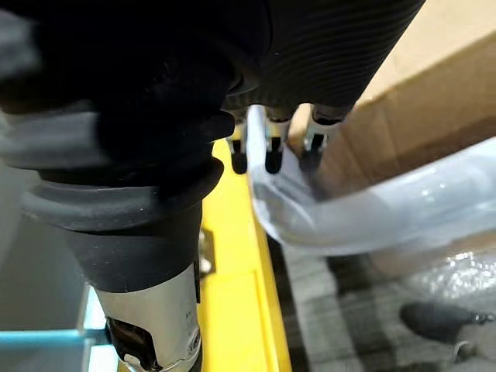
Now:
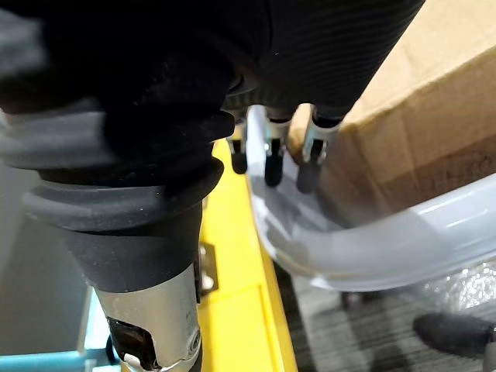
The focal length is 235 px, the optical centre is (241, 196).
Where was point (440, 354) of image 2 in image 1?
[424, 340]
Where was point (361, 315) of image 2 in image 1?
[350, 303]
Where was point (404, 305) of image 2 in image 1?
[393, 294]
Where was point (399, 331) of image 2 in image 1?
[386, 318]
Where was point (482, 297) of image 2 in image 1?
[467, 289]
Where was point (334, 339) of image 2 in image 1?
[324, 323]
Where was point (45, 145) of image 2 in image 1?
on the gripper
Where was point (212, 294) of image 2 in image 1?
[210, 277]
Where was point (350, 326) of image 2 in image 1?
[340, 312]
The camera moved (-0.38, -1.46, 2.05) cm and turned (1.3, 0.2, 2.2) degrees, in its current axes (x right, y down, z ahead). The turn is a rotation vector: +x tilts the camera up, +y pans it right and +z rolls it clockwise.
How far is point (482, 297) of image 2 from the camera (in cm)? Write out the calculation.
Match in image 1: (467, 289)
Lens distortion: too large to triangulate
Depth ≈ 41.2 cm
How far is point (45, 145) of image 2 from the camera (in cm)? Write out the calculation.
Match in image 1: it moves with the camera, so can't triangulate
Depth ≈ 4.5 cm
